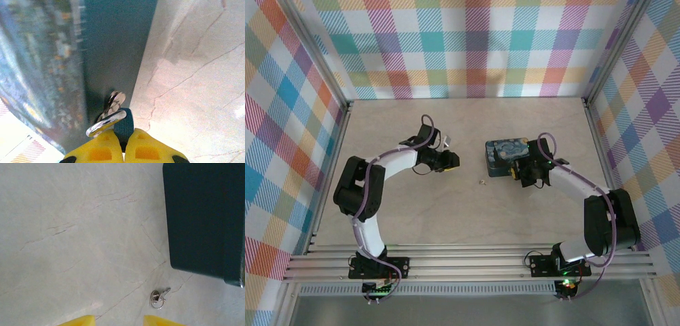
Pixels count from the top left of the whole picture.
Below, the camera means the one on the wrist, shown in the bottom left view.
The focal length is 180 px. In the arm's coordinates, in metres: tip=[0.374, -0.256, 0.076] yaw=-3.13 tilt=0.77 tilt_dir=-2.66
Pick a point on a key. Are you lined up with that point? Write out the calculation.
Key: pixel (158, 298)
Spot straight below the gripper: (70, 296)
Offset right in the picture ≈ 0.108 m
Offset up in the picture ≈ -0.028 m
Picture right, in the arm's axes = (cos(yaw), sin(yaw)) = (cos(-3.13), sin(-3.13)) = (-1.000, -0.012)
Picture up, in the arm's axes = (-sin(yaw), cos(yaw)) = (0.012, -1.000)
Move = offset right × picture right + offset up × picture up = 0.108 × (-1.000, -0.012) + (-0.028) × (0.012, -1.000) = (-0.108, 0.027) m
New position = tip + move = (0.374, -0.256) + (-0.108, 0.027) = (0.266, -0.229) m
Distance to move = √((-0.108)² + 0.027²) = 0.111 m
Lined up (within 0.02 m)? 0.111 ≥ 0.02, so no
